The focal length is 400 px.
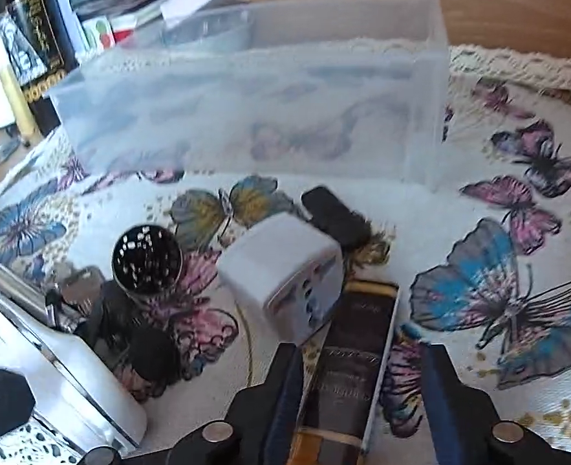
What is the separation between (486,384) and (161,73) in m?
0.211

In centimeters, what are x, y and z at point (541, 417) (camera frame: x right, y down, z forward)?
(7.4, 5.5, 9.0)

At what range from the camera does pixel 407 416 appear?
118 millimetres

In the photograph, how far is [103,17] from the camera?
35.7 cm

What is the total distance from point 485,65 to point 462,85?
4.6cm

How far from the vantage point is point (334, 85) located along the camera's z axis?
179 mm

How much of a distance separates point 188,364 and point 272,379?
0.062m

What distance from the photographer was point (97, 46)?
0.389 metres

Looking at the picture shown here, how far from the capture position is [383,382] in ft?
0.422

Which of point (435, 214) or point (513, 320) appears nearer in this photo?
point (513, 320)

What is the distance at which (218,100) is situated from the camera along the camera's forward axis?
0.204 meters

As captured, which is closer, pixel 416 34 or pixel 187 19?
pixel 416 34

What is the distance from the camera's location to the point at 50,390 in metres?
0.114

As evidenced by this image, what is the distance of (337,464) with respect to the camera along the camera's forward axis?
0.340 ft

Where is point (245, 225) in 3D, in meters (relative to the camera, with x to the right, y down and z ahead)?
(-0.021, -0.004, 0.203)

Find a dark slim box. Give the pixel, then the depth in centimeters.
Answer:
(350, 369), 12.3 centimeters

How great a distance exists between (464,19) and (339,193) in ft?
0.972

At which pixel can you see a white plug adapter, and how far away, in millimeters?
[284, 278], 126 millimeters

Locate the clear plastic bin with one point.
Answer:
(266, 97)

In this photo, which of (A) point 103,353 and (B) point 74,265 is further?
(B) point 74,265
